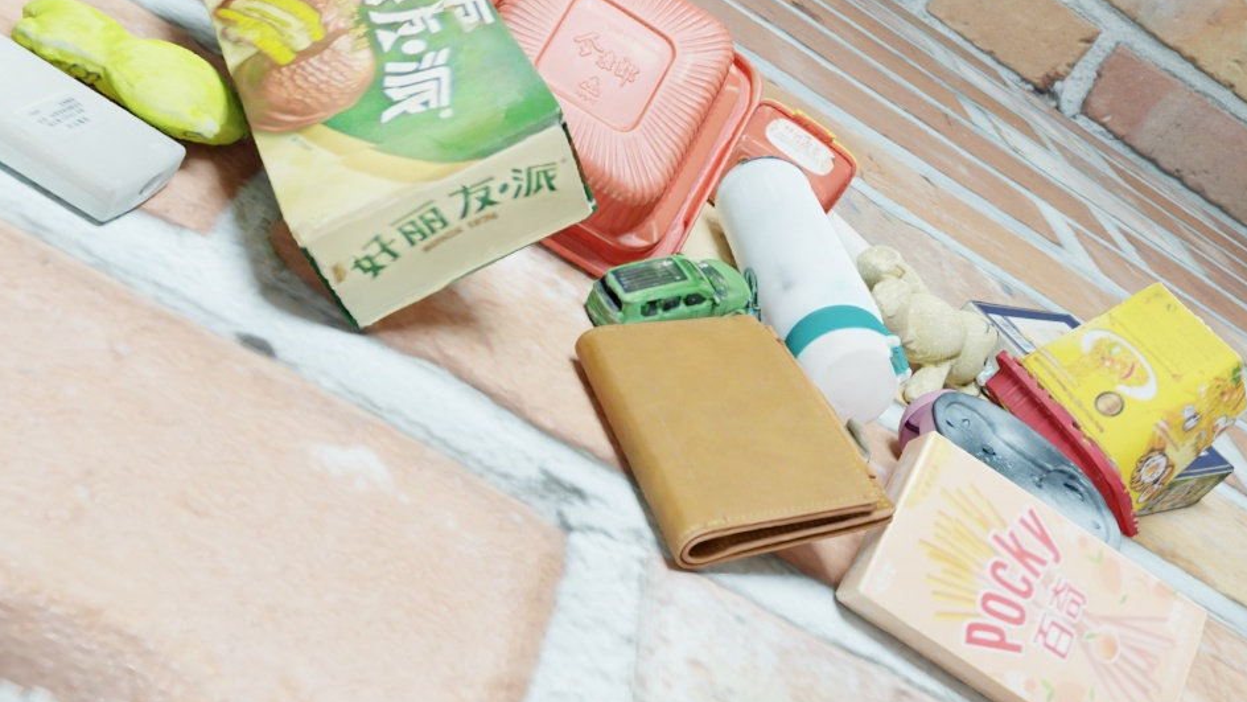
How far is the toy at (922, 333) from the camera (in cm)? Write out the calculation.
Edges: (882, 245), (933, 391)
Real span ~ 9.9 cm
Apparent span = sqrt((933 - 882)**2 + (391 - 245)**2) = 155 px
Focal length ~ 1210 px
Distance from the camera = focal length * real span / apparent span = 1210 * 9.9 / 155 = 77.3 cm
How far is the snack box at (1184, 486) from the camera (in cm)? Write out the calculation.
Edges: (970, 302), (1204, 497)
Real span ~ 22.7 cm
Apparent span = sqrt((1204 - 970)**2 + (497 - 302)**2) = 305 px
Distance from the camera = focal length * real span / apparent span = 1210 * 22.7 / 305 = 90.1 cm
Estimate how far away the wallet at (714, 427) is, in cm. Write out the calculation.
Edges: (577, 340), (892, 512)
Real span ~ 16.0 cm
Apparent span = sqrt((892 - 577)**2 + (512 - 340)**2) = 359 px
Distance from the camera = focal length * real span / apparent span = 1210 * 16.0 / 359 = 53.9 cm
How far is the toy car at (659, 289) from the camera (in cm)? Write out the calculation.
Edges: (584, 303), (752, 290)
Real span ~ 8.7 cm
Apparent span = sqrt((752 - 584)**2 + (303 - 290)**2) = 169 px
Distance from the camera = focal length * real span / apparent span = 1210 * 8.7 / 169 = 62.3 cm
